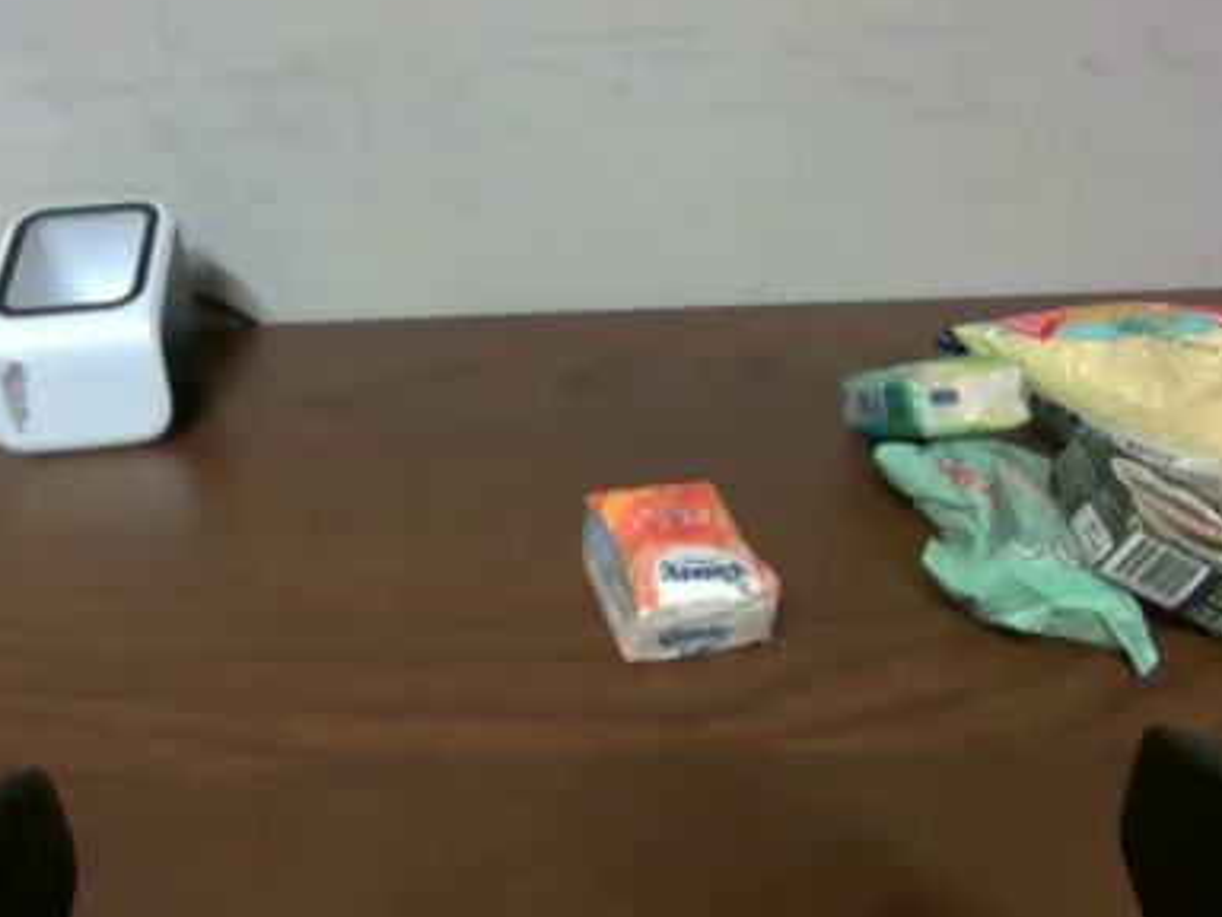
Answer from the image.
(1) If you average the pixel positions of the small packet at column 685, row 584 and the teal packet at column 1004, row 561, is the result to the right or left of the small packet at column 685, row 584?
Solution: Right
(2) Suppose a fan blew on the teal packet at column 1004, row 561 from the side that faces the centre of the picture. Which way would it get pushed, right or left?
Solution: Right
